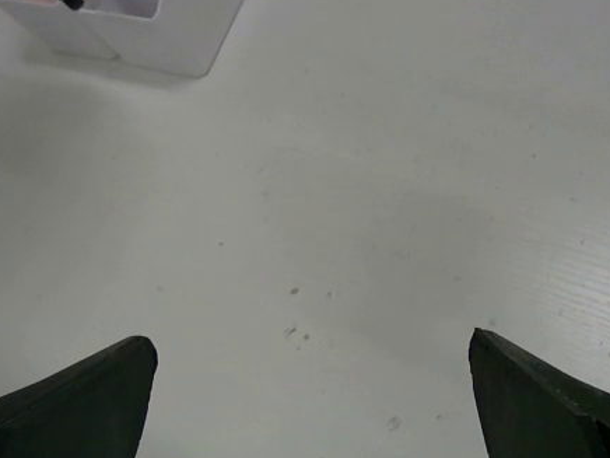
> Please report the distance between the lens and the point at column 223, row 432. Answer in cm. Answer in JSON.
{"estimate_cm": 35.0}
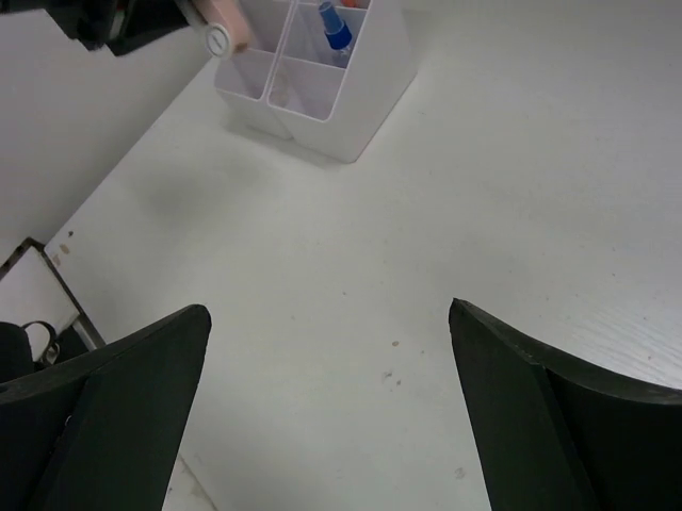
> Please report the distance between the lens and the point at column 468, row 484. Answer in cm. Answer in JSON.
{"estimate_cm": 29.5}
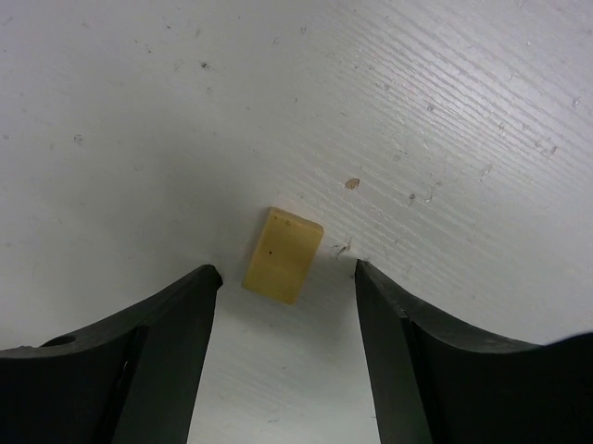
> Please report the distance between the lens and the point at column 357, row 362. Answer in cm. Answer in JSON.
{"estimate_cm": 16.2}
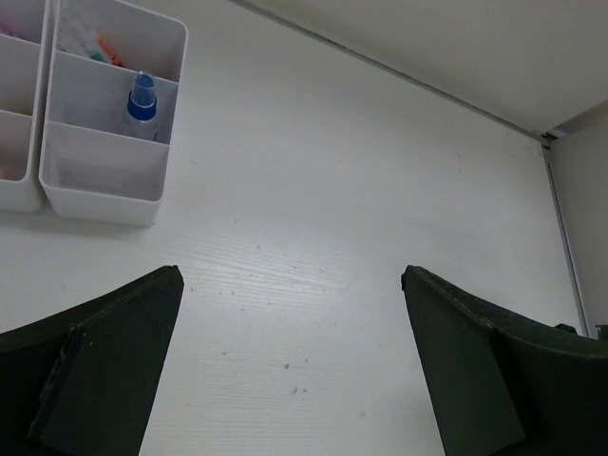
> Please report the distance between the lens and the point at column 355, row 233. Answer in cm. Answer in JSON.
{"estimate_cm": 50.0}
